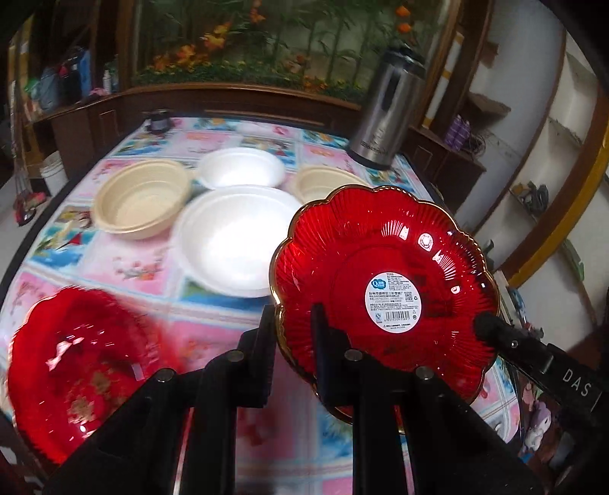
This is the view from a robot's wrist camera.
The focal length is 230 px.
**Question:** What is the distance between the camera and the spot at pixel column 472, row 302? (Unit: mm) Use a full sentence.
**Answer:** Relative to the camera, the spot at pixel column 472, row 302 sits at a depth of 139 millimetres.

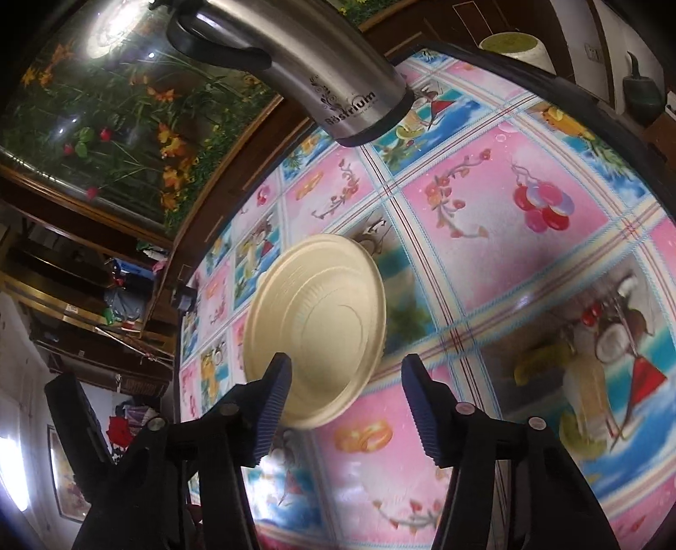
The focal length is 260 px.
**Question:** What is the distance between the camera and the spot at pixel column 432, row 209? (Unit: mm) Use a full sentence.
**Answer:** Relative to the camera, the spot at pixel column 432, row 209 sits at a depth of 192 millimetres.

